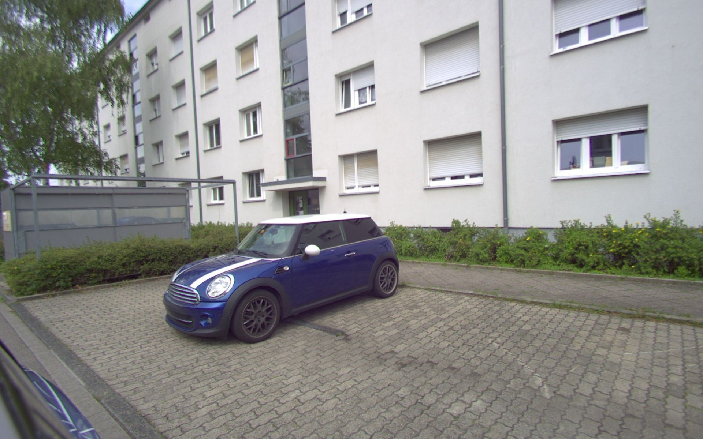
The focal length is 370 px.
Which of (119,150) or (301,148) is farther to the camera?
(119,150)

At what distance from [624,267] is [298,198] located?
429 inches

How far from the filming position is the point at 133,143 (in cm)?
2550

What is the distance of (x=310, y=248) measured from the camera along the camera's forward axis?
473 centimetres

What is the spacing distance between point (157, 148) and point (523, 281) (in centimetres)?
2386

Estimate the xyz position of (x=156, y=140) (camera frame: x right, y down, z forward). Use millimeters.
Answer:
(-11878, -4763, 22921)

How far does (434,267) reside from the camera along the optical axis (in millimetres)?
8153

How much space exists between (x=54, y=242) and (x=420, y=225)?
976 cm

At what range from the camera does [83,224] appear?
10.2 metres

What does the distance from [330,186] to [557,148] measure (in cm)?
719

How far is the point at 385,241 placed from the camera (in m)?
6.02

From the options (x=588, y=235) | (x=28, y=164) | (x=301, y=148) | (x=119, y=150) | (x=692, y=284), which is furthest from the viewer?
(x=119, y=150)

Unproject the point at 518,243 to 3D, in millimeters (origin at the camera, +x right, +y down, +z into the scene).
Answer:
(3747, 539, 7944)

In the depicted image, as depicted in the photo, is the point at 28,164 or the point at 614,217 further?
the point at 28,164

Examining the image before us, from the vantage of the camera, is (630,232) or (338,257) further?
(630,232)

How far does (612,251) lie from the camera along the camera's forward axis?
277 inches

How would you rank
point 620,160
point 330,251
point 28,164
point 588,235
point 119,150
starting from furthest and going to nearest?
1. point 119,150
2. point 28,164
3. point 620,160
4. point 588,235
5. point 330,251

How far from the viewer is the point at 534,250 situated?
746 centimetres

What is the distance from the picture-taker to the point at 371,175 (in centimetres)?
1228

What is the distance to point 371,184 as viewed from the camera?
12.3 m

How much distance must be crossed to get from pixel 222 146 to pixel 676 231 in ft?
55.4

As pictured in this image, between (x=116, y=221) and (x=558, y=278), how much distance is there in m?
11.4

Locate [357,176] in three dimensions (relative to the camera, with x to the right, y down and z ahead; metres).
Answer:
(0.38, -1.39, 12.66)
